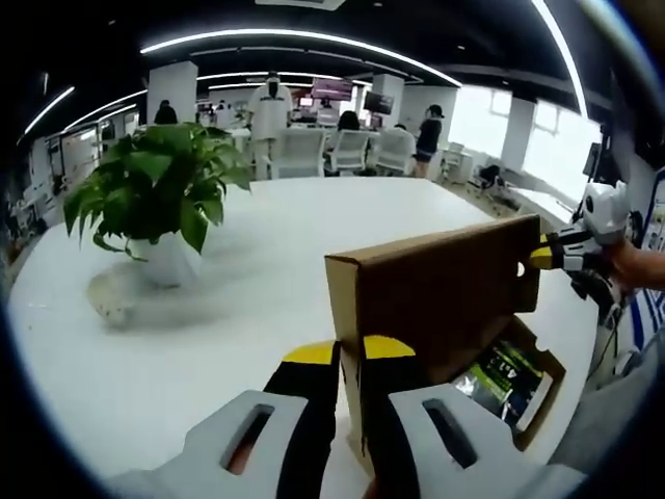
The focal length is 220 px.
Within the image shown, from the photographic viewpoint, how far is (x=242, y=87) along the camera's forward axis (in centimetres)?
474.5

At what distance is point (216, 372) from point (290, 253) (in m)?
0.303

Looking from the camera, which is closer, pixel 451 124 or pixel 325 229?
pixel 325 229

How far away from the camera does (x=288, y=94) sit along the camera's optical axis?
6.949 feet

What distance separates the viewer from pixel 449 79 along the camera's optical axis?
4147mm

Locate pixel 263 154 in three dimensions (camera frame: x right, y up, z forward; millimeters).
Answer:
(-899, 989, 2256)

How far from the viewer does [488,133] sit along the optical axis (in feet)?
13.295

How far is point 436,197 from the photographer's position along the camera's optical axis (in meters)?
0.961

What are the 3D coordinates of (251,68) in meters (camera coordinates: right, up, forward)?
(-2.508, 4.798, 4.306)

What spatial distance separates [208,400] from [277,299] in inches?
8.41

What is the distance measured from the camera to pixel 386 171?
3094 millimetres

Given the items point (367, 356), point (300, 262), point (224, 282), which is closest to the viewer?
point (367, 356)

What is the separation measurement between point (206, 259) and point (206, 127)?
0.279 meters

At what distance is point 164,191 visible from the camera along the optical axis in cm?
22.5

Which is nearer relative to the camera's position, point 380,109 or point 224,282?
point 224,282

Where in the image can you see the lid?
[442,286]

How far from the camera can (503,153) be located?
3860mm

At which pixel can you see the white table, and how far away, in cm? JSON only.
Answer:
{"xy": [260, 281], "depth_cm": 39.7}

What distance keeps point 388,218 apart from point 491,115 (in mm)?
5620
